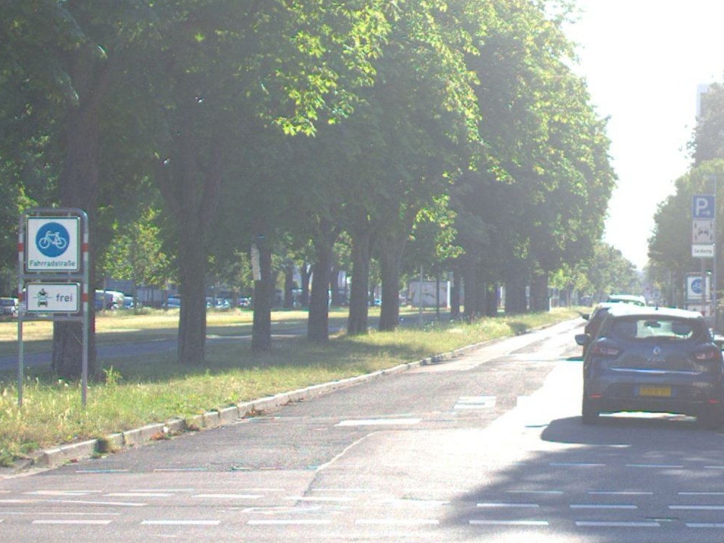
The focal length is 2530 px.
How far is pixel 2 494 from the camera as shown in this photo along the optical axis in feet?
63.6

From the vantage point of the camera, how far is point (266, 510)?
58.3 feet

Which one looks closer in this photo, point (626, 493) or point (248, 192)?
point (626, 493)

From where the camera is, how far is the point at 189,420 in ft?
97.9

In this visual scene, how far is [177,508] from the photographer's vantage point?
58.8 feet

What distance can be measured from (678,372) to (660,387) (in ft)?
0.97

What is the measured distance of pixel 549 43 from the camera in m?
69.4

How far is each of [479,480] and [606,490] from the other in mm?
1321

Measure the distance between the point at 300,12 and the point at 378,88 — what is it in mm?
10786

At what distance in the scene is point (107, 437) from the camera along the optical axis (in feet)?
84.5

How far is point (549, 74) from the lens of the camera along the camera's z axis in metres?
69.4

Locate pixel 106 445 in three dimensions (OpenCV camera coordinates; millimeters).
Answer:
(-2531, 1719, 25203)

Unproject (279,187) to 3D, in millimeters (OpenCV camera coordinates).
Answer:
(-1800, -1819, 55285)

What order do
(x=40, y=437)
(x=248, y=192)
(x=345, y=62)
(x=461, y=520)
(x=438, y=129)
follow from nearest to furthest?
(x=461, y=520), (x=40, y=437), (x=345, y=62), (x=248, y=192), (x=438, y=129)

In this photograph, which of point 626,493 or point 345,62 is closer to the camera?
point 626,493

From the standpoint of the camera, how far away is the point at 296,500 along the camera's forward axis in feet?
61.2

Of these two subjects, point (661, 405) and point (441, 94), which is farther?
point (441, 94)

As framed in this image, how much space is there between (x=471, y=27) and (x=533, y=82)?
4348mm

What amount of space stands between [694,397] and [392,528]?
1404 centimetres

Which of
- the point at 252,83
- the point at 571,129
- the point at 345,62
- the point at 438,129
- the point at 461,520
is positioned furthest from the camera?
the point at 571,129

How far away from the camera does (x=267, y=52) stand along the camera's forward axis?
134 ft

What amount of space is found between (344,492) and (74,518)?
2908mm

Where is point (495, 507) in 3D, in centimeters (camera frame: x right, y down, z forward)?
(96, 168, 1813)
